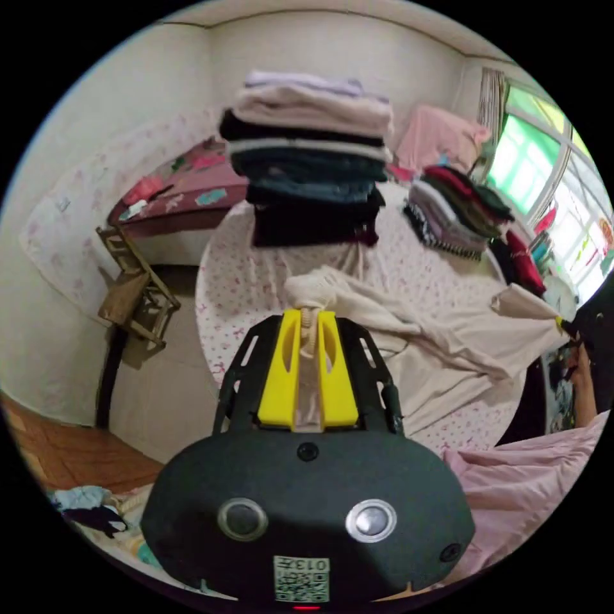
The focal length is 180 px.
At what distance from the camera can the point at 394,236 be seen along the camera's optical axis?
0.623 metres

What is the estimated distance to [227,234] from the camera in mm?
576

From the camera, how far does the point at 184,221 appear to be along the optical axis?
0.933m

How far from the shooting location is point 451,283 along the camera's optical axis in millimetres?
528

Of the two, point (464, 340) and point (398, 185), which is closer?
point (464, 340)

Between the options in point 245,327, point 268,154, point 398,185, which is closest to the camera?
point 268,154

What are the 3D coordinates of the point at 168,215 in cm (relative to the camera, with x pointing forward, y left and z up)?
(87.5, 88.7, 59.1)

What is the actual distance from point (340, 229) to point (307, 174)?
0.204 m

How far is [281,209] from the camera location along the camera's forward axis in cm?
44.7

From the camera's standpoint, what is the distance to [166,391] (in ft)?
3.412

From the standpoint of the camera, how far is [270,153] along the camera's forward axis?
0.291 metres

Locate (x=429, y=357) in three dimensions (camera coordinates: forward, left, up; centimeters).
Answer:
(37.8, -30.5, -12.4)

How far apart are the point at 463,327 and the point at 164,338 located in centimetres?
189.7

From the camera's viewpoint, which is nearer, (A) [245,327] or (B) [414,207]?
(A) [245,327]

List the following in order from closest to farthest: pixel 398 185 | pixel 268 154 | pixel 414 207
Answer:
pixel 268 154 → pixel 414 207 → pixel 398 185

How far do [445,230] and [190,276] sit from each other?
1.930 metres

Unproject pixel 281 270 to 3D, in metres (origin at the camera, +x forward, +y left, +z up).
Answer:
(0.501, 0.072, 0.102)

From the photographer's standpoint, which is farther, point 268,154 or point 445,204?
point 445,204

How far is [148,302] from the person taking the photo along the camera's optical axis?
54.15 inches

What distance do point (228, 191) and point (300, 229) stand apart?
79.1cm

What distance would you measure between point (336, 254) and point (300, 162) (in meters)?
0.289

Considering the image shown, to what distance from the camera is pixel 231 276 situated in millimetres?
484

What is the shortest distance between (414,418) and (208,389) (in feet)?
4.168
